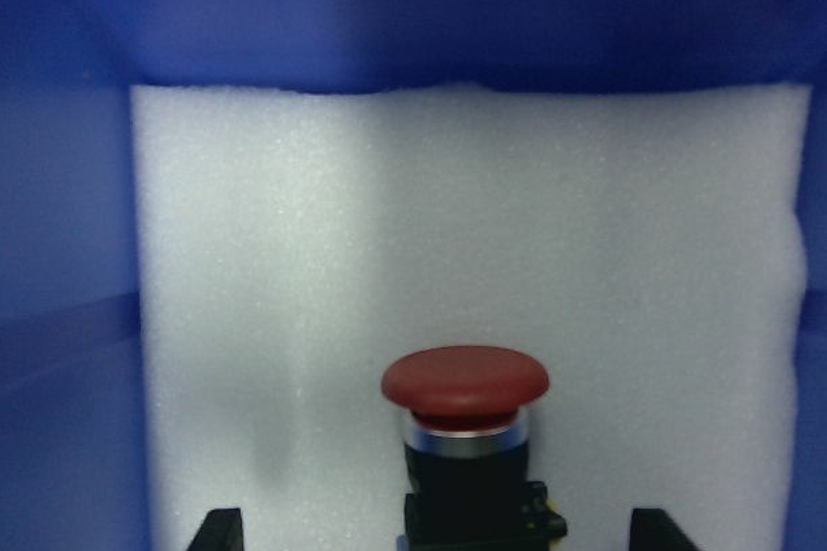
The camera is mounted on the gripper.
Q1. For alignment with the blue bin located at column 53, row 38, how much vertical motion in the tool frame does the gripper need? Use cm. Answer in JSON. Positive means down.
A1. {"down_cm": -11.5}

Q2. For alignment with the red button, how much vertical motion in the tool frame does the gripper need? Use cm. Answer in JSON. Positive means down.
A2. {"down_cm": -3.7}

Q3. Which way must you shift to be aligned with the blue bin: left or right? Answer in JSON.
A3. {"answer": "left"}

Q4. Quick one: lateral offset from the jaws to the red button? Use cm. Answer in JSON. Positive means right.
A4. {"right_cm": 0.1}

